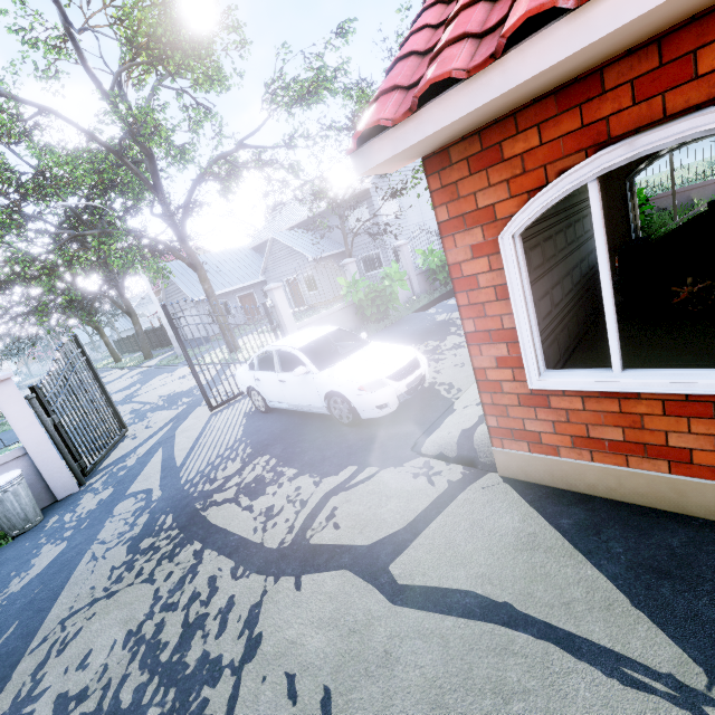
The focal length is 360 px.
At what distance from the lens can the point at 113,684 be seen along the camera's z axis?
9.40 feet

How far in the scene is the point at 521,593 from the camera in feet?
8.31

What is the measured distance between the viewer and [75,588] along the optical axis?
13.7 ft

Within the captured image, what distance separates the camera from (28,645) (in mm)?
3559

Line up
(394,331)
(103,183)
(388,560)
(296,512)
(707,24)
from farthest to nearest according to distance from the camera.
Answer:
1. (103,183)
2. (394,331)
3. (296,512)
4. (388,560)
5. (707,24)

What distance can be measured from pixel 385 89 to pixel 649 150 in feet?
5.74

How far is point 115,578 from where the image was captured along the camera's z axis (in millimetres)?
4121

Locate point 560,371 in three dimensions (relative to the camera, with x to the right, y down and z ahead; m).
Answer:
(1.66, 0.11, 2.92)

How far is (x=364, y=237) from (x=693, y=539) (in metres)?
23.3

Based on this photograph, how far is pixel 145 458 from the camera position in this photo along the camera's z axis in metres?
7.57

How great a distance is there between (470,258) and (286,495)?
3595mm

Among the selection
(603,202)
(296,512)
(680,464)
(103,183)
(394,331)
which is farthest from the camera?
(103,183)

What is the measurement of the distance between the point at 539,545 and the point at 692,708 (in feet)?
3.68

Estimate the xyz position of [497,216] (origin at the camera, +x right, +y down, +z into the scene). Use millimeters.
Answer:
(1069, -1078, 2727)

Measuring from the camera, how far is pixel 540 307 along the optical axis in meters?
4.30

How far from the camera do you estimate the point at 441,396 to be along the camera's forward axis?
5.94 meters

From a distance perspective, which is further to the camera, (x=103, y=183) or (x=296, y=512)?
(x=103, y=183)

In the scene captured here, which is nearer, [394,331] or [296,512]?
[296,512]

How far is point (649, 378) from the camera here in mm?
2480

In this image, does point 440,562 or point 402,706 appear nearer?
point 402,706

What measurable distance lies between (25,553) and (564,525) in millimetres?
7248

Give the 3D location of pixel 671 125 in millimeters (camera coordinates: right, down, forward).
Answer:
(1705, -1257, 1938)

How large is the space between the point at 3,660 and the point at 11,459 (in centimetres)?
431
